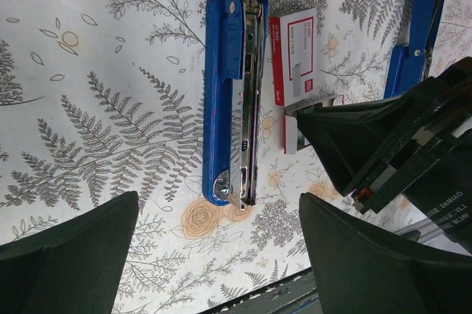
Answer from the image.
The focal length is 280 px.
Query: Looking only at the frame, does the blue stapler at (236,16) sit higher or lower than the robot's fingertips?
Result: Higher.
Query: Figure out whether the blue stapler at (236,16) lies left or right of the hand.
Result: Right.
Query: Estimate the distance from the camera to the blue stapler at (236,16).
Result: 17.3 cm.
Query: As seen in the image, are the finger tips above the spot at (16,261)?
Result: Yes.
